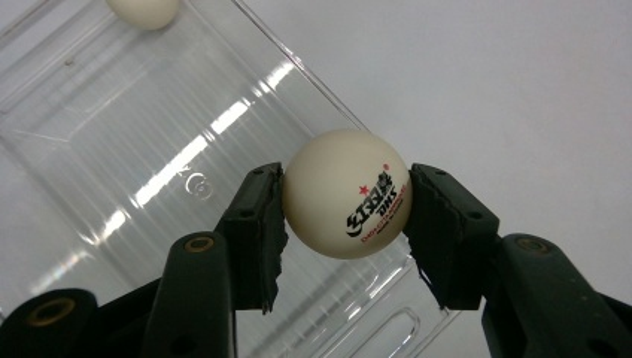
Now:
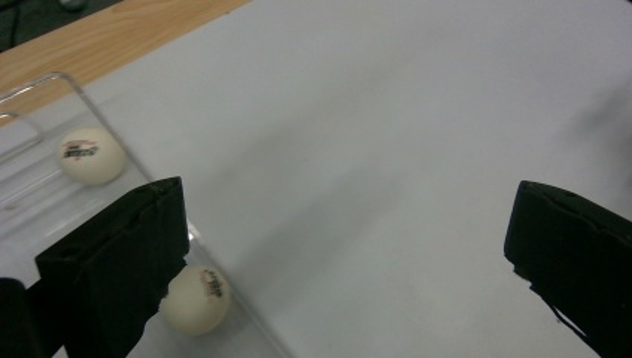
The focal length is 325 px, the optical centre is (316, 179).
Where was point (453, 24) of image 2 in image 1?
out of view
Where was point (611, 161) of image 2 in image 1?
out of view
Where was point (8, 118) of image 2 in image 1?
out of view
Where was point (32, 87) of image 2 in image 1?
out of view
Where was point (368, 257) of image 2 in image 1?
[465, 107]
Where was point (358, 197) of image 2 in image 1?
[454, 38]
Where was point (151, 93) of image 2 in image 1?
out of view
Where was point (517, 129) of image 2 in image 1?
out of view
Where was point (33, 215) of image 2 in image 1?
[94, 72]
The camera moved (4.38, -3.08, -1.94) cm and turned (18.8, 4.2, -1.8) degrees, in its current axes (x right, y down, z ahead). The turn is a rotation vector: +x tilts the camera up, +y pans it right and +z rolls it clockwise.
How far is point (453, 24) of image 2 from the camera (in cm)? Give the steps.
Same point in image 1: out of view, so can't triangulate
Depth by eye ≈ 34.8 cm
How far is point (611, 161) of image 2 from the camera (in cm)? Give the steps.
Same point in image 1: out of view, so can't triangulate
Depth by eye ≈ 29.9 cm
